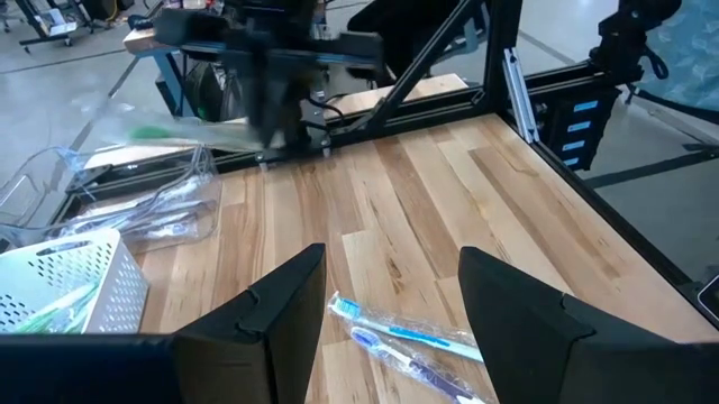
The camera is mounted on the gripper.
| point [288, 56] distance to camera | 285 millimetres |
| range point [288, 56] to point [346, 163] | 312 millimetres |
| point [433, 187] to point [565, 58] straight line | 2718 millimetres |
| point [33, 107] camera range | 3263 millimetres |
